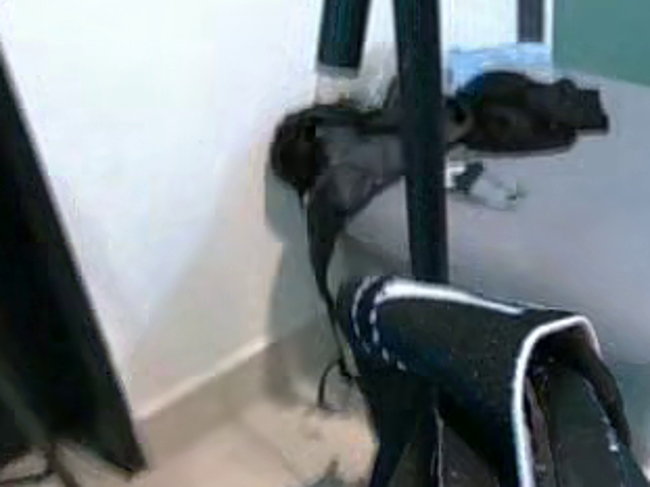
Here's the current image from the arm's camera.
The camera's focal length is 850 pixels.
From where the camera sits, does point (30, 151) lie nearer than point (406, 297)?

No.

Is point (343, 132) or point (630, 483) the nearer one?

Point (630, 483).

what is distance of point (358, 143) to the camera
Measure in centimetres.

103.8 centimeters.

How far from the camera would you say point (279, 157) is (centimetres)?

111.2 centimeters.

